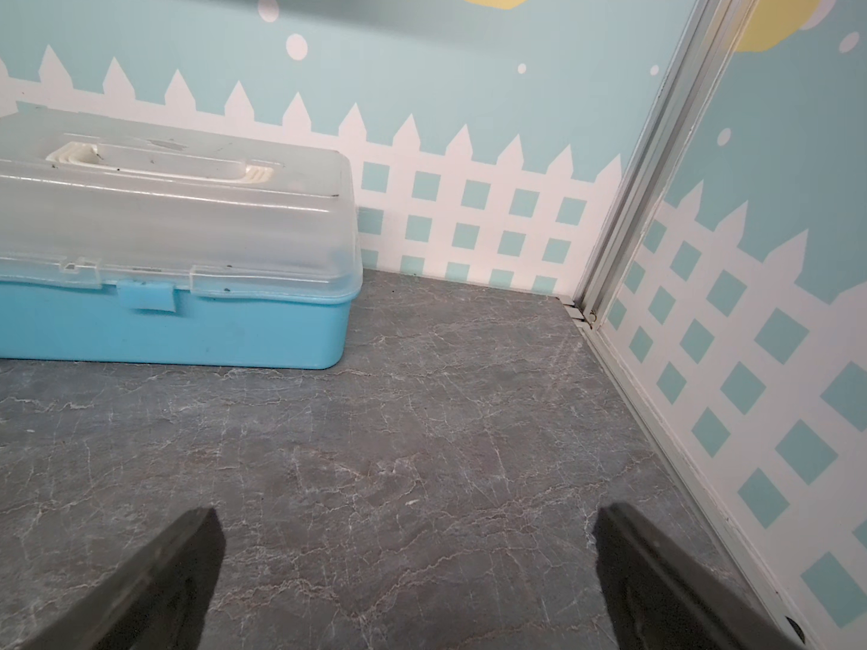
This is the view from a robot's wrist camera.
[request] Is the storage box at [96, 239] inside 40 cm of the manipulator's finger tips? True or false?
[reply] true
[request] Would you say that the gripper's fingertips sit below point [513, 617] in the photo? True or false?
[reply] false
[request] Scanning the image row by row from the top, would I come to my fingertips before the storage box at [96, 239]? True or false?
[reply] false
